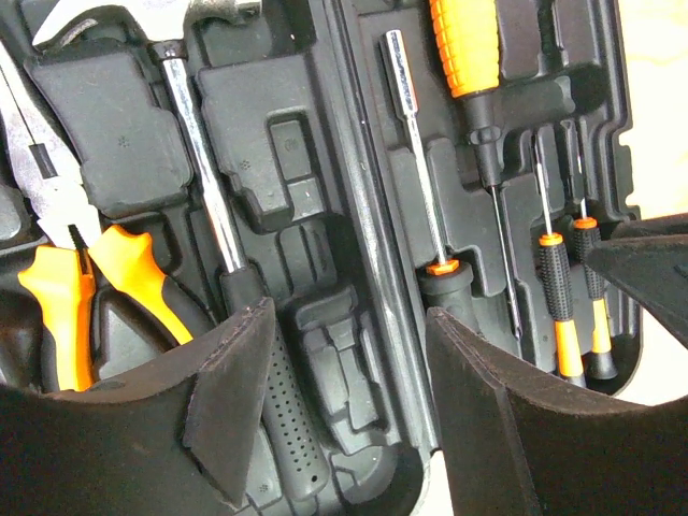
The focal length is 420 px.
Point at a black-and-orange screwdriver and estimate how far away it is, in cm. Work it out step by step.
Pixel: (553, 247)
Edge pixels: (541, 264), (568, 261)
Size in the image = √((568 − 541)² + (264 − 261)²) = 27 px
True size ≈ 1.4 cm
Distance = focal length × true size / size in the image = 420 × 1.4 / 27 = 21.8 cm
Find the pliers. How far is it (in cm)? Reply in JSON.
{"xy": [60, 280], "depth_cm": 13.2}
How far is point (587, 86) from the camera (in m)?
0.219
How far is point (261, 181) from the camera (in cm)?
15.3
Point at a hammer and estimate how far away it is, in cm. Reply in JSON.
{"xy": [161, 20], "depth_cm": 13.6}
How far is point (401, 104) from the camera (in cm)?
17.5
